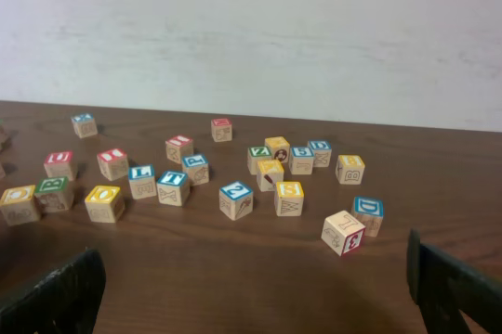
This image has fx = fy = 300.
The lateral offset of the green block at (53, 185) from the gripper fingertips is 23.2 cm to the left.
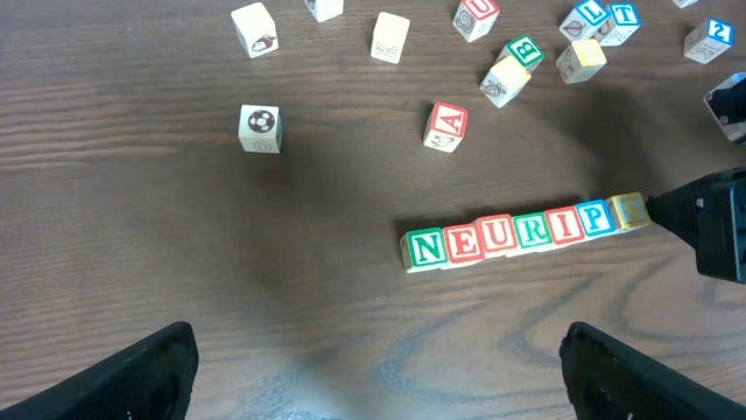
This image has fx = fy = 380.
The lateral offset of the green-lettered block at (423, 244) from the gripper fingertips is 3.8 cm to the right.
